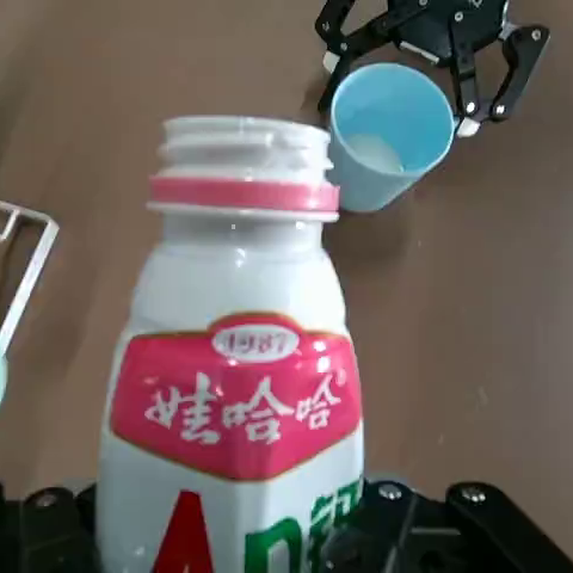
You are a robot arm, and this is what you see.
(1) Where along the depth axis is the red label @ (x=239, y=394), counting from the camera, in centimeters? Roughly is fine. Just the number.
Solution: 8
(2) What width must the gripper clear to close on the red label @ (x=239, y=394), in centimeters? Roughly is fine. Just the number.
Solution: 3
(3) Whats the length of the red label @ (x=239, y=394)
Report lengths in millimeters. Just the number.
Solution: 47
